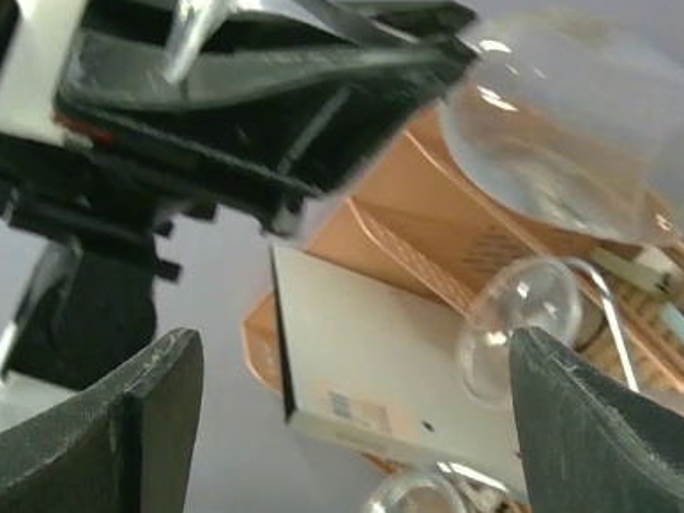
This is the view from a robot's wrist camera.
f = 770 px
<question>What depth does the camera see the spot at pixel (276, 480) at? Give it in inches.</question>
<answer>32.8 inches</answer>
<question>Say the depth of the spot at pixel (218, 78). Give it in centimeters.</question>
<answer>23.9 centimeters</answer>
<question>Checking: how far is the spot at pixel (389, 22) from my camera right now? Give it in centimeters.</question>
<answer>22.8 centimeters</answer>
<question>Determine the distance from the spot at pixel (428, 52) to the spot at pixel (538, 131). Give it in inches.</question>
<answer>1.9 inches</answer>
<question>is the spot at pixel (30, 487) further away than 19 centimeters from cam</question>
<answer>no</answer>
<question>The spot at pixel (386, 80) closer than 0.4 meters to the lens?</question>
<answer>yes</answer>
